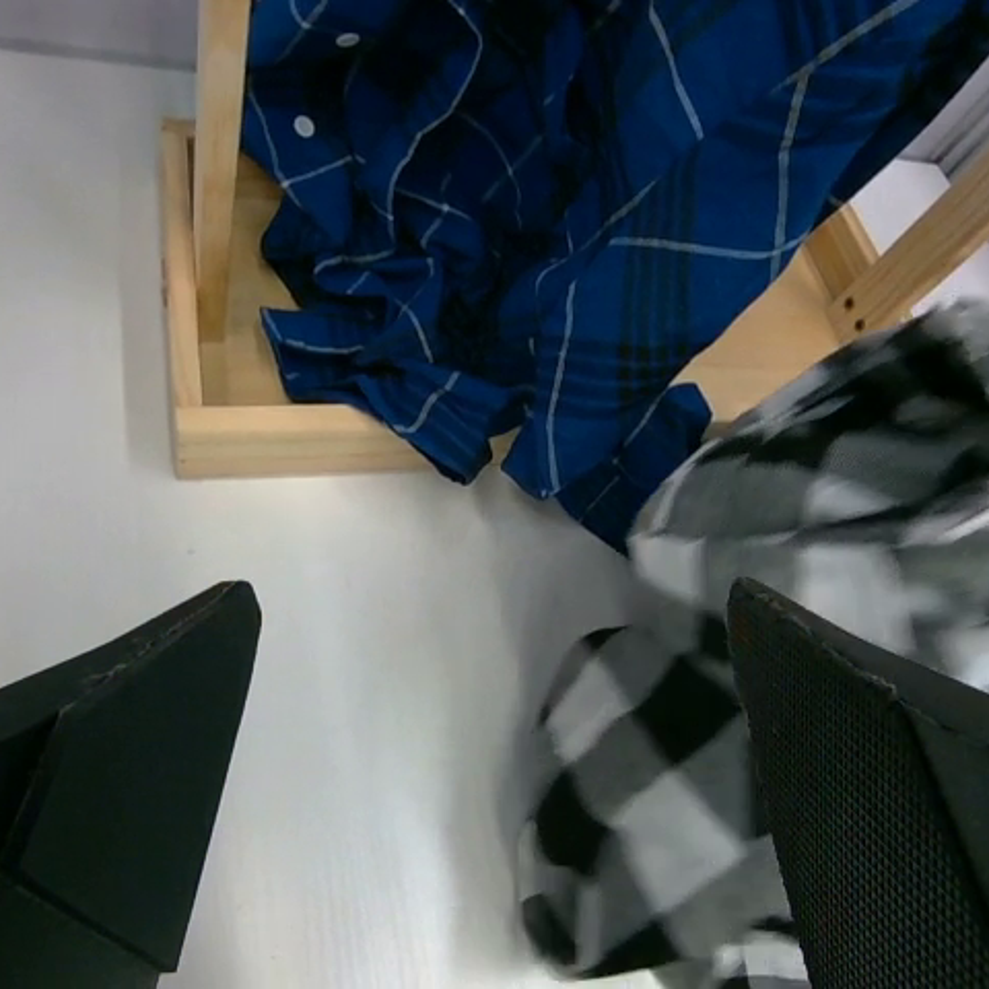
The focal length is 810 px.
The checked cloth near x=862, y=575 is placed, relative to the blue plaid near x=590, y=186, to the right in this shot.
the on-screen vertical direction for getting the checked cloth near x=862, y=575 to the blue plaid near x=590, y=186 is up
